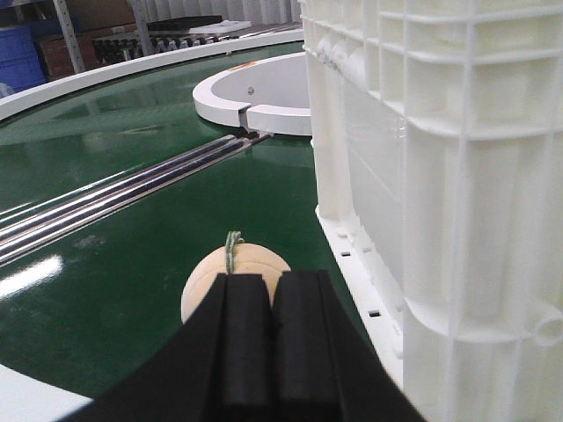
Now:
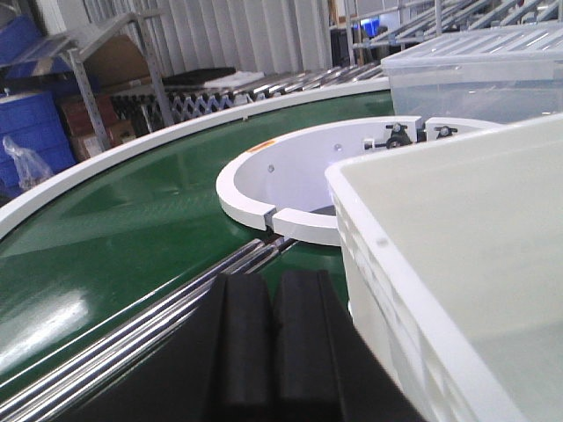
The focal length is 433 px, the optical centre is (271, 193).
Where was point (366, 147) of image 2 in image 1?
hidden
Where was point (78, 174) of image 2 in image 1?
[53, 89]
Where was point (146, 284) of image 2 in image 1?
[115, 166]
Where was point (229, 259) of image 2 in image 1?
[201, 149]
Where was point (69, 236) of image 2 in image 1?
[40, 135]
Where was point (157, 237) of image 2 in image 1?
[130, 135]
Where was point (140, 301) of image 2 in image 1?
[108, 178]
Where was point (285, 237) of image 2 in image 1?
[259, 133]
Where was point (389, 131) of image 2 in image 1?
hidden
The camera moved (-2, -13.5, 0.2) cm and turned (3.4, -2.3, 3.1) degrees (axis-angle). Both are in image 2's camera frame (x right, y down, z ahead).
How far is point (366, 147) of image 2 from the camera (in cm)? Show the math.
Match in image 1: hidden, so can't triangulate
Estimated depth: about 115.8 cm
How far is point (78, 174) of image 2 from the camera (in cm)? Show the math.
Match in image 1: (53, 89)
Lens distortion: small
With the camera's turn undone = (53, 89) rotated by (-3.4, 2.3, -3.1) degrees = (72, 129)
Disparity in y = 129 - 174 = -45 px
Pixels from centre = 129 - 193 = -64 px
Depth = (focal length * move down - pixels from centre * move ahead) / disparity = (433 * (-13.5) - (-64) * 0.2) / (-45) = (-5845.5 - (-12.8)) / (-45) = -5832.7 / (-45) = 129.6 cm
